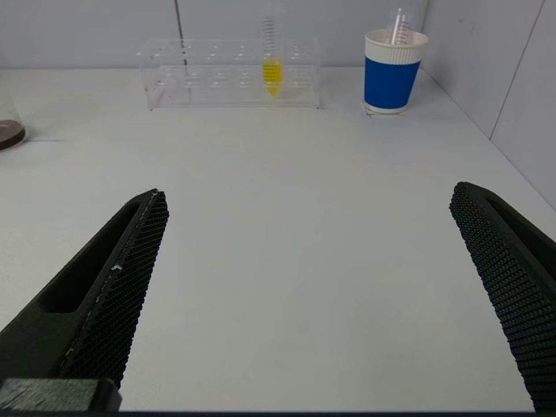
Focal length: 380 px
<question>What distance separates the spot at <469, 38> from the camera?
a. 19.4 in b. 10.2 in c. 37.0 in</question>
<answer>a.</answer>
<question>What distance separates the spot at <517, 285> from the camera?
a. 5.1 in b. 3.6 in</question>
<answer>b.</answer>
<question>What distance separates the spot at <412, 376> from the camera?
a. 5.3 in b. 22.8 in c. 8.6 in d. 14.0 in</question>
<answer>c.</answer>
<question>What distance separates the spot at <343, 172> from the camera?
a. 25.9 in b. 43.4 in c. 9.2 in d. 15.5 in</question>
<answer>d.</answer>
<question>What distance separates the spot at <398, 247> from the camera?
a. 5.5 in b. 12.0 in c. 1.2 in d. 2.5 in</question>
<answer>b.</answer>
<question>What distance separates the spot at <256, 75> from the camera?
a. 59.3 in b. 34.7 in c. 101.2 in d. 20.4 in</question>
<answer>d.</answer>
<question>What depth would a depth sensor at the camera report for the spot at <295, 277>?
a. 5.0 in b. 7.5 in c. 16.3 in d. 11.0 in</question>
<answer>d.</answer>
